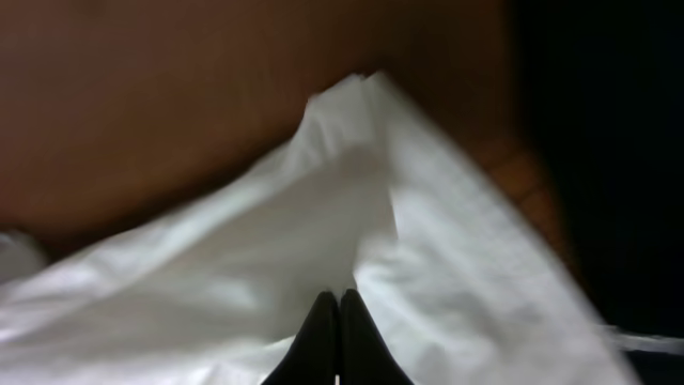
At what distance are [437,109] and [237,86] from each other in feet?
0.460

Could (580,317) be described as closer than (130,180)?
Yes

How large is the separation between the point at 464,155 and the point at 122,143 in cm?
24.9

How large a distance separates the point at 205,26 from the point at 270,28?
2.00 inches

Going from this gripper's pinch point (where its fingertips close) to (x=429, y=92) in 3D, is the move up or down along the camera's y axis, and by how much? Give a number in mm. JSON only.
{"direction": "up", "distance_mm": 99}

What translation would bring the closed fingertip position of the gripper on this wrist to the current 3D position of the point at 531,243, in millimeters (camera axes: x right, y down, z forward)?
(119, -3, 118)

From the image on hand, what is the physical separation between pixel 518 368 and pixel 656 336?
0.073 meters

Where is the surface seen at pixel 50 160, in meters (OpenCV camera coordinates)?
(-0.230, -0.024, 0.274)

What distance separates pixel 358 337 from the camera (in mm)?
68

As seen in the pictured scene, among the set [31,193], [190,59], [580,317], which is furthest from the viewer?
[31,193]

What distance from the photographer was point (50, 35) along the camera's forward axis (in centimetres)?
27.5

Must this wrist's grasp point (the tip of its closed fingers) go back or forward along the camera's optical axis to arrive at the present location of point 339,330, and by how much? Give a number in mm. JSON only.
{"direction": "back", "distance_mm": 20}

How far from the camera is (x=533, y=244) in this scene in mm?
213

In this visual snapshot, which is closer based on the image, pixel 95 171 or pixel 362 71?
pixel 362 71

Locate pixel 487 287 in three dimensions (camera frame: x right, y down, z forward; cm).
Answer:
(9.4, 6.1, 21.8)

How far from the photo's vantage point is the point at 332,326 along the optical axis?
7.3cm

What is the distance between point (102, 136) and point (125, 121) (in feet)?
0.076

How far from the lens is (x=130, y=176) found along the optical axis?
10.28 inches

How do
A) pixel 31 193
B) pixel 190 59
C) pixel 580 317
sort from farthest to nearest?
pixel 31 193, pixel 190 59, pixel 580 317

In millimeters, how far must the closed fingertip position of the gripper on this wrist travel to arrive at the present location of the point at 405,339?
150

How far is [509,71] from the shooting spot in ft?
0.710

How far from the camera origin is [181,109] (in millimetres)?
255

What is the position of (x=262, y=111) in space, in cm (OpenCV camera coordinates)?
(-5.4, -5.6, 24.5)

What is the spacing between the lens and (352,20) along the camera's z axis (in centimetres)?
23.5

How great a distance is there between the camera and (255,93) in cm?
24.6

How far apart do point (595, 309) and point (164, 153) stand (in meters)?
0.300

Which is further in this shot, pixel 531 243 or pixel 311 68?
pixel 311 68
